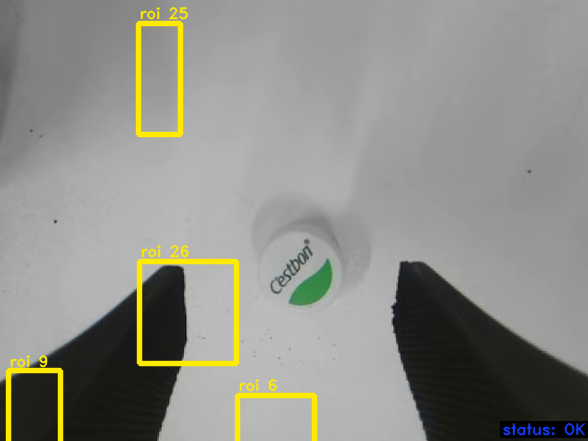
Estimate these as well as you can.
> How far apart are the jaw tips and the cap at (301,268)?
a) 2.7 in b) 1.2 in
b
